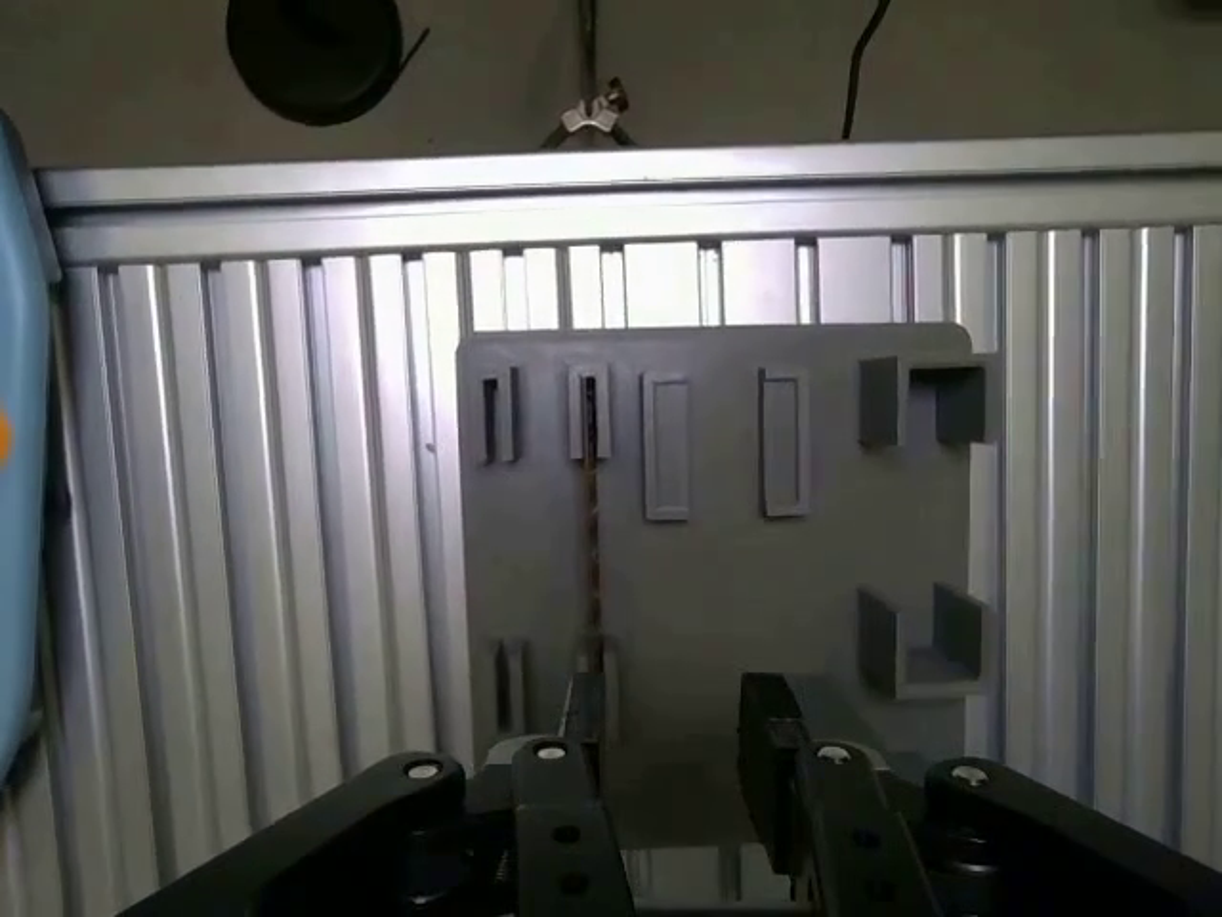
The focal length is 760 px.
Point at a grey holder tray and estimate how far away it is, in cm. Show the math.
Position in the image: (783, 467)
Edge pixels: (723, 329), (736, 839)
Size in the image = √((736 - 723)² + (839 - 329)²) = 510 px
Actual size ≈ 21.4 cm
Depth = focal length · actual size / size in the image = 760 · 21.4 / 510 = 31.9 cm
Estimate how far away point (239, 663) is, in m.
0.31
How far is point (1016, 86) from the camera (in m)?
1.10
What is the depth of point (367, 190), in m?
0.29
